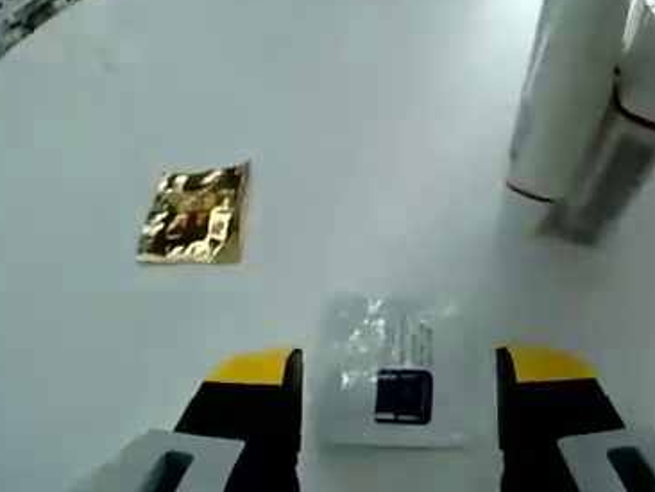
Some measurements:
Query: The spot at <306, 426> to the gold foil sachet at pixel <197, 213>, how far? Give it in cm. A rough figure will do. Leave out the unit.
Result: 12
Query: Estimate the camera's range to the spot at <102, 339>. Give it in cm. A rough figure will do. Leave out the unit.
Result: 17
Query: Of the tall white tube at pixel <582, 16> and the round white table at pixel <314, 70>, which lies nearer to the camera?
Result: tall white tube
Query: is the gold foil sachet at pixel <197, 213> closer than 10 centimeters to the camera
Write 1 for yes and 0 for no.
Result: 0
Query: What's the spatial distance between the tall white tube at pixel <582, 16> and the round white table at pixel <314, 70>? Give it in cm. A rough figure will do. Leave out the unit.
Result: 22
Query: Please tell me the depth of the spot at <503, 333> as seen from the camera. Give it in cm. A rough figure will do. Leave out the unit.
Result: 14
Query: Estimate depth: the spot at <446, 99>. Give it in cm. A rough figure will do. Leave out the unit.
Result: 23
